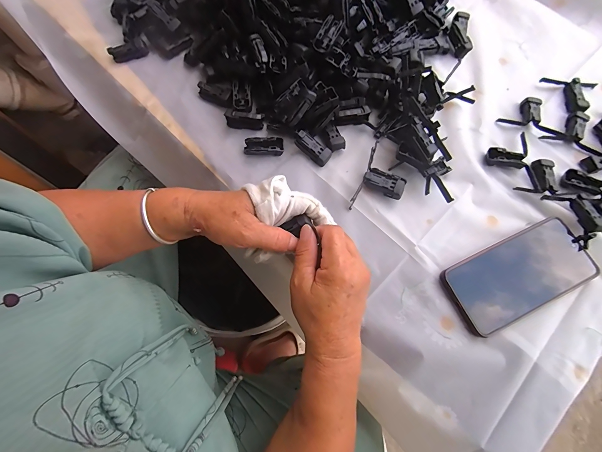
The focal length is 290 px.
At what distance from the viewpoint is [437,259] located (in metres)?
0.325

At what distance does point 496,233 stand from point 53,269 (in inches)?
17.69

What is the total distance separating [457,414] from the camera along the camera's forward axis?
10.78 inches

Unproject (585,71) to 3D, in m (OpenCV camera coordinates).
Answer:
(0.415, -0.225, 0.415)

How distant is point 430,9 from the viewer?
0.408m

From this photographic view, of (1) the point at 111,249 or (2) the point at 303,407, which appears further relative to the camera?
(1) the point at 111,249

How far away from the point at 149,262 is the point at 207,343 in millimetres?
160

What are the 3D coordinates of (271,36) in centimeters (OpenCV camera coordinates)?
(-3.5, -22.5, 33.8)

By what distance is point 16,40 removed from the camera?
1.708ft

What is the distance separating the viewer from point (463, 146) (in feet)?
1.203

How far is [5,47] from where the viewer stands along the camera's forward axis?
55.0 centimetres

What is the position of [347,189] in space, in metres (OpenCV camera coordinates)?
(0.056, -0.045, 0.344)

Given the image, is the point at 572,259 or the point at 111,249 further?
the point at 572,259

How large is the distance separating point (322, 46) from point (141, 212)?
0.918 ft

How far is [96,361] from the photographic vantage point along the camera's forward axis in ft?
0.659

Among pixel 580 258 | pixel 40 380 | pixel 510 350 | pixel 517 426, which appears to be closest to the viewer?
pixel 40 380

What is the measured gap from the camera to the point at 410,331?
0.299m

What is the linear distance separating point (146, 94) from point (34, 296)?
0.286 metres

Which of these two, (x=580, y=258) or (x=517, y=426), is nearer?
(x=517, y=426)

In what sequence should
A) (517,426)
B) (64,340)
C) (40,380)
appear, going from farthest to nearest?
1. (517,426)
2. (64,340)
3. (40,380)

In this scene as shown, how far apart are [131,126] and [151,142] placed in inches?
1.31

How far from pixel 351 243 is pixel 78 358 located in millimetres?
225

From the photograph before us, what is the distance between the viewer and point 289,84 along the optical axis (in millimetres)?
343
